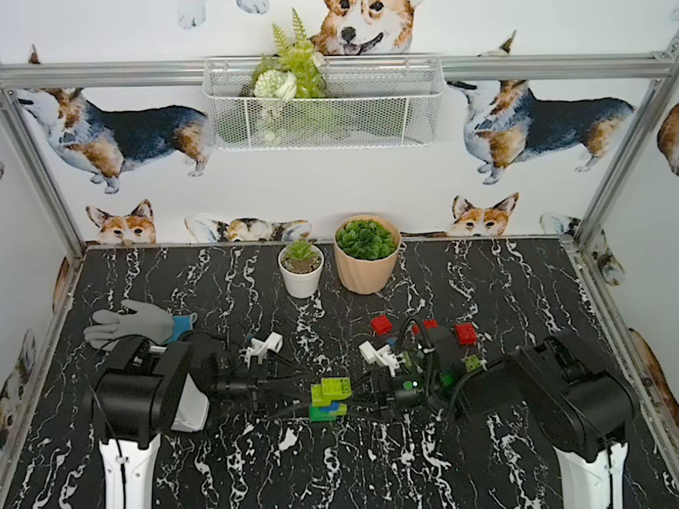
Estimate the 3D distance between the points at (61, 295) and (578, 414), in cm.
107.6
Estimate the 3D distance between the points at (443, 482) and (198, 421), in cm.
41.3
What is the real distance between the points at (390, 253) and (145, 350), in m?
0.55
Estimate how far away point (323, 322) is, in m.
1.10
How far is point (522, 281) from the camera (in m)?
1.17
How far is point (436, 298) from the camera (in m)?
1.15
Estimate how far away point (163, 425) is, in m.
0.61
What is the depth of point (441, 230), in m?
1.28
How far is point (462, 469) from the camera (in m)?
0.90
